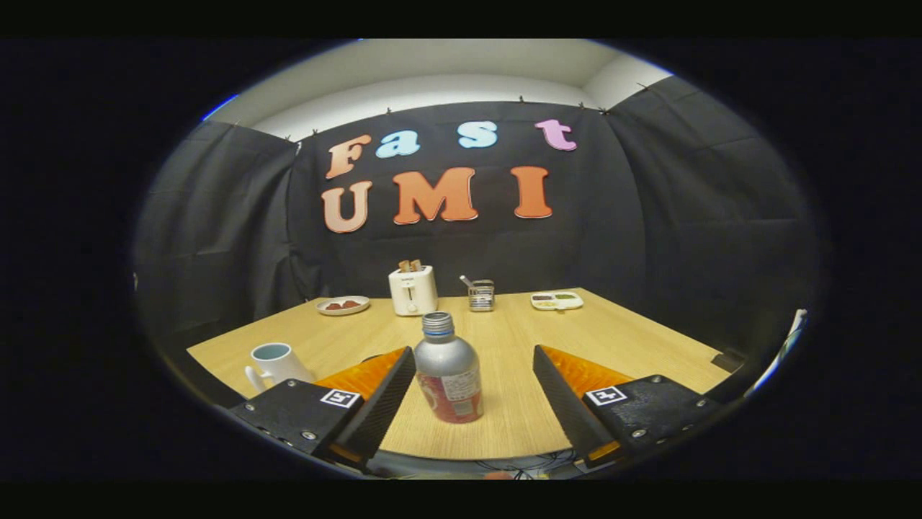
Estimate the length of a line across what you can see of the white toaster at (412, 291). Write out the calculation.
Physical size: about 15.6 cm
Opposite edges: (391, 295), (436, 287)
Size in the image = sqrt((436 - 391)^2 + (295 - 287)^2) = 46 px
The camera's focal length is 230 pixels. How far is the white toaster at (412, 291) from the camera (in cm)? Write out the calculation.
Depth = focal length * physical size / size in the image = 230 * 15.6 / 46 = 78.0 cm
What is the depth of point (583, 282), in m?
0.965
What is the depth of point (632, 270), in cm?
89.9
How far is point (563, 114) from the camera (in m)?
0.896
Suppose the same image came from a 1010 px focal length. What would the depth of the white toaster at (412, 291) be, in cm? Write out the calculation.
Depth = focal length * physical size / size in the image = 1010 * 15.6 / 46 = 342.5 cm
